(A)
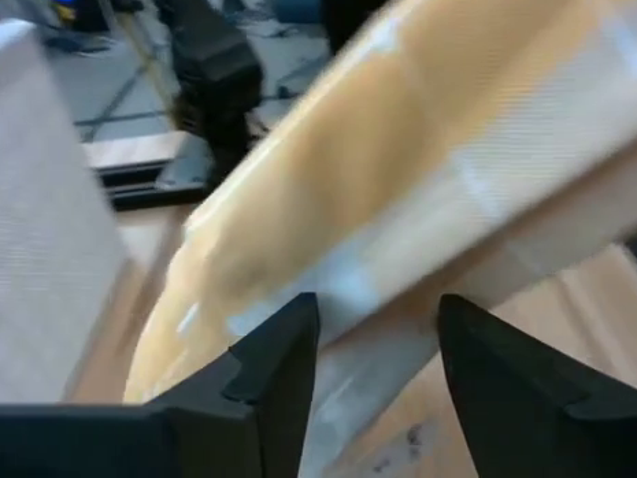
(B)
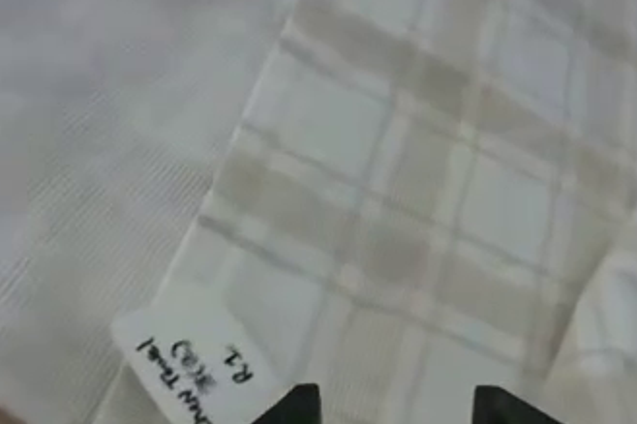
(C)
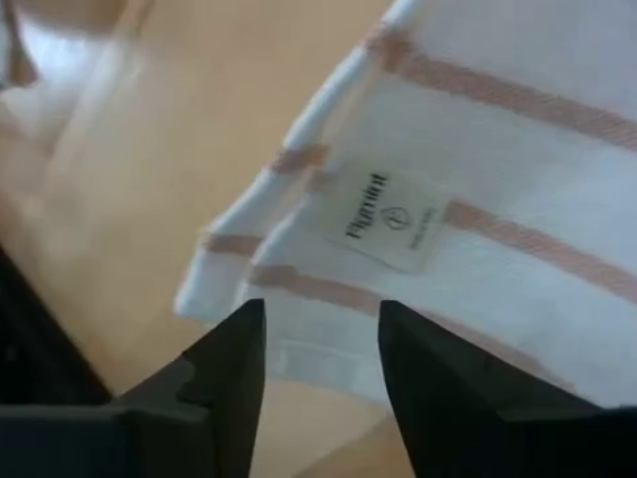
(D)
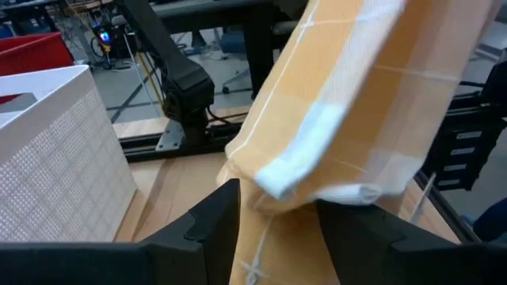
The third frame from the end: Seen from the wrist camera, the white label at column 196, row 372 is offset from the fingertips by 5.1 cm to the left.
